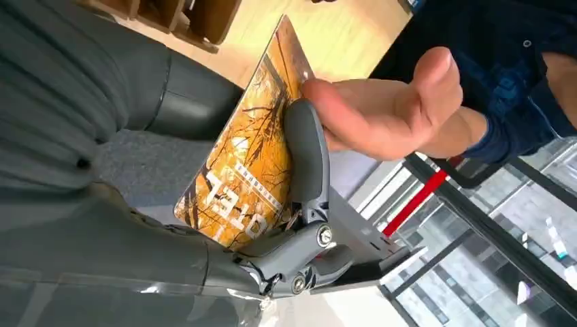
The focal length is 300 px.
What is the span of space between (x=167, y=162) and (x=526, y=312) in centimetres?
371.6

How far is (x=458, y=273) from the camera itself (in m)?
3.379

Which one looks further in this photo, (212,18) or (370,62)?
(370,62)

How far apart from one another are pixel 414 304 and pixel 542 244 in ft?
5.026

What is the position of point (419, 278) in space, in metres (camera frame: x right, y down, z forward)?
(1.617, 1.403, 3.625)

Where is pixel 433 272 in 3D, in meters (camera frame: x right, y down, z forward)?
(1.746, 1.290, 3.542)

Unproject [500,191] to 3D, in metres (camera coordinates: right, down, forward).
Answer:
(2.442, 0.301, 3.368)

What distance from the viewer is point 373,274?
1009 millimetres

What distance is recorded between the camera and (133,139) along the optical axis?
4.229ft

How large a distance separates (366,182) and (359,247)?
258.9 cm

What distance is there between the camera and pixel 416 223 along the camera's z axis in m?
3.713

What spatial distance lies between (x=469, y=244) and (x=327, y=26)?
367.1 cm

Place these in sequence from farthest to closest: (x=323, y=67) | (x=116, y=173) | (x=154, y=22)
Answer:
1. (x=116, y=173)
2. (x=323, y=67)
3. (x=154, y=22)

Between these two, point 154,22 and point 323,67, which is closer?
point 154,22

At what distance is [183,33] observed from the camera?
20.8cm

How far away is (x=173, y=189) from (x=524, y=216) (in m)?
3.614

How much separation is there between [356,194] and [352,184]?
315mm

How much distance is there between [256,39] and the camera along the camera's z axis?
1.283 feet

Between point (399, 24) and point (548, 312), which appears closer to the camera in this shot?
point (399, 24)

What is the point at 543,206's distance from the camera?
121.75 inches

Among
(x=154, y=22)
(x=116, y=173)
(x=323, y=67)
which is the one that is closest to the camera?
(x=154, y=22)

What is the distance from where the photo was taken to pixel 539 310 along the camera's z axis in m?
2.926

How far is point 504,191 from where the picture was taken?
10.981 ft
